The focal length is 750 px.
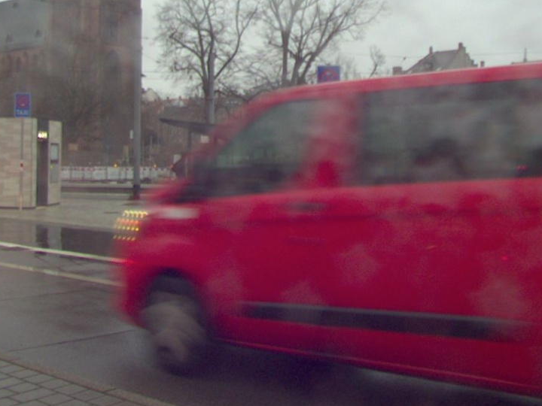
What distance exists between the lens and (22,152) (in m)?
19.4

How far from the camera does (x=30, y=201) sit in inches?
902

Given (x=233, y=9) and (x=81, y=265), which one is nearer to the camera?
(x=81, y=265)

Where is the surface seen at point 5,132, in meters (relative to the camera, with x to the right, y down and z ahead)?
(-8.25, -2.12, 22.82)

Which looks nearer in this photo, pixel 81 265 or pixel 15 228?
pixel 81 265

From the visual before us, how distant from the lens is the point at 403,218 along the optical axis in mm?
4134

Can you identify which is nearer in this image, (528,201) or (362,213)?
(528,201)

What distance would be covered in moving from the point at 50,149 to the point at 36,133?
16.5 feet

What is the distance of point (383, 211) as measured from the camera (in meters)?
4.22

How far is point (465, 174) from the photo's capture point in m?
3.95

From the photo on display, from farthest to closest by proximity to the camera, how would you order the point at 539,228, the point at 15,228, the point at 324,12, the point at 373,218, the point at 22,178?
the point at 324,12 > the point at 15,228 > the point at 22,178 > the point at 373,218 > the point at 539,228

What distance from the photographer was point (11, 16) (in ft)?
62.0

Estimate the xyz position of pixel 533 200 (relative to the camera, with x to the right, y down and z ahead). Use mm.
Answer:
(1272, -17, 3754)

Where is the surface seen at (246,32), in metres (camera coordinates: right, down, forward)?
(-2.24, -14.92, 66.50)

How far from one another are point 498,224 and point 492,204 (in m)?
0.10

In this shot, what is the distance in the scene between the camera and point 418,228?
410 cm

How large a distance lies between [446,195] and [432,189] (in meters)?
0.10

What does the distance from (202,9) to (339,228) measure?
219ft

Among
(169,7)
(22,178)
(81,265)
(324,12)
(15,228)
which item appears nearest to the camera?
(81,265)

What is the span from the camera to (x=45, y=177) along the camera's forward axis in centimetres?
2428

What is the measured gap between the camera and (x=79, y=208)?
82.4 ft

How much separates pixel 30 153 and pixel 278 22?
44.2 m

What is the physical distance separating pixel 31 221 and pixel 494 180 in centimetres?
1717
